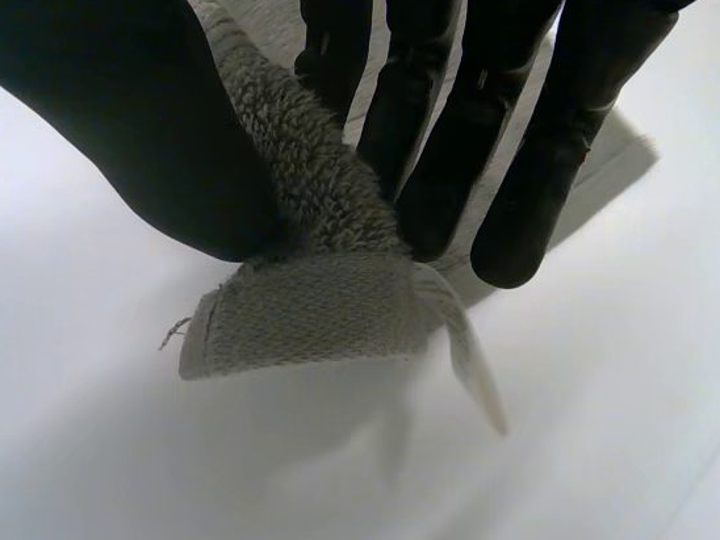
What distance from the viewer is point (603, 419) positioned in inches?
10.19

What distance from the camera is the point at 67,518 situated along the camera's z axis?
0.193 meters

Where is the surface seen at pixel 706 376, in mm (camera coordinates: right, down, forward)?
(191, 59, 287)

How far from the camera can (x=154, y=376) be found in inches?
8.45

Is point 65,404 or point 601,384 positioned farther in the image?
point 601,384

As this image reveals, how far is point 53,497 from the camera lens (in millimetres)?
194

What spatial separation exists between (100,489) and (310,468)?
0.083 m

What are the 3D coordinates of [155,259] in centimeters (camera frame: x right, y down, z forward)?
(-9.2, -0.5, 23.0)

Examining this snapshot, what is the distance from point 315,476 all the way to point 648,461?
16.8 cm

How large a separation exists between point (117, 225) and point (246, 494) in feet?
0.429

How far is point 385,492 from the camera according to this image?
0.733 feet

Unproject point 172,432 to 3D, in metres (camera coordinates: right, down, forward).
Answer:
(-0.077, 0.067, 0.210)

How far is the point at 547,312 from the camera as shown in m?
0.267

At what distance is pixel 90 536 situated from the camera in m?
0.193

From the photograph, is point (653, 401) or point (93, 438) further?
point (653, 401)

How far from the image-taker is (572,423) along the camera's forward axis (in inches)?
9.99

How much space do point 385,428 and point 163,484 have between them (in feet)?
0.312

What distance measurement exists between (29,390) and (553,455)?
0.233 meters

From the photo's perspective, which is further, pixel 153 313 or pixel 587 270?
pixel 587 270

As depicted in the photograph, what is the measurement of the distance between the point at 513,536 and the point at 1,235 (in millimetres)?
262

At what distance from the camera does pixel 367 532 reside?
0.217 metres
